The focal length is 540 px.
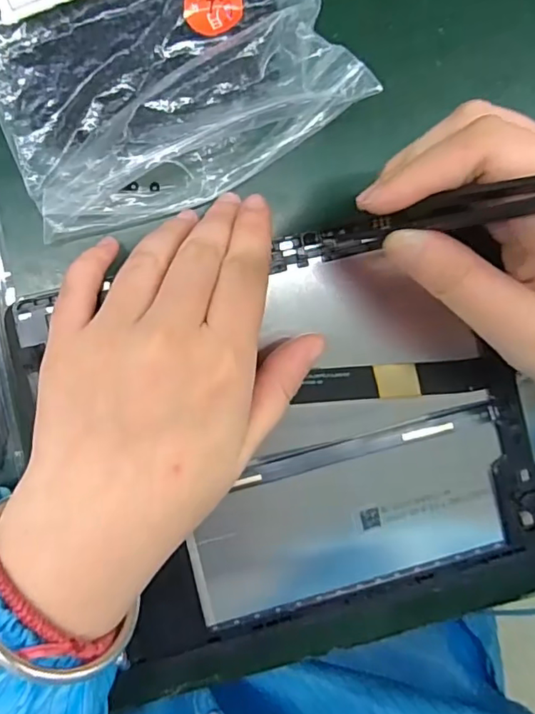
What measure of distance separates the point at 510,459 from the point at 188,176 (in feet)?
0.586

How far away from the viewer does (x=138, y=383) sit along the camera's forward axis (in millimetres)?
165

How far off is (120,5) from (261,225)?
10.8 cm

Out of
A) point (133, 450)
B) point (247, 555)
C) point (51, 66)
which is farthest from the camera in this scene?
point (247, 555)

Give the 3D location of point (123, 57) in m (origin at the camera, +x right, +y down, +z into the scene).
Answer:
(-0.059, -0.123, 0.205)

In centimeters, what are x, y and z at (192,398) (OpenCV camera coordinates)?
(-2.4, 1.2, 16.8)

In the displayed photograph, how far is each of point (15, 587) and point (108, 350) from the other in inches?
2.97

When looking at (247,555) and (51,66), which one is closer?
(51,66)

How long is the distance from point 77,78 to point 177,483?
16.1cm

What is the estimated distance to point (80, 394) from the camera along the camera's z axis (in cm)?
16.6

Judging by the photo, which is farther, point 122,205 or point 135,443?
point 122,205

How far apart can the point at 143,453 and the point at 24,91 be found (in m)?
0.152

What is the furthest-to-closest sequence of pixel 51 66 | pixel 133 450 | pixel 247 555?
1. pixel 247 555
2. pixel 51 66
3. pixel 133 450

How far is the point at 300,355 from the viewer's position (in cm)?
19.8

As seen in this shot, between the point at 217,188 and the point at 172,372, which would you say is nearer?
the point at 172,372

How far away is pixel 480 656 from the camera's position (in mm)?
384

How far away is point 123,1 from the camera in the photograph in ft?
0.656

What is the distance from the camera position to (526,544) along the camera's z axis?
25.0 centimetres

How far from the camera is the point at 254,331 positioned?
18.5 centimetres

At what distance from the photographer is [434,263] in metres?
0.181

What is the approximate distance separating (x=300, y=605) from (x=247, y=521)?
0.186 meters

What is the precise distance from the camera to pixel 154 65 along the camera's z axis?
212 mm

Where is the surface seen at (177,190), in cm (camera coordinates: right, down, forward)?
(-3.9, -7.1, 22.3)
